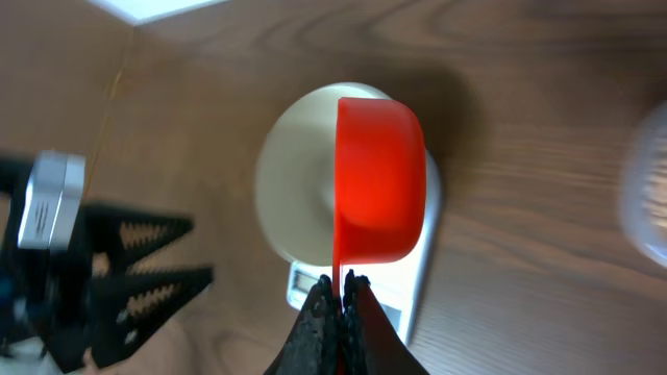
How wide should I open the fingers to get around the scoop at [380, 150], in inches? ~1.0 in
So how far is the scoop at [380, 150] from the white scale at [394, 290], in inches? ~10.2 in
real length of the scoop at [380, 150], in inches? ~2.0 in
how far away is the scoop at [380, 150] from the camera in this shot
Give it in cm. ~9.9 cm
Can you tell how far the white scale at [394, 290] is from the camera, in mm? ~328 mm
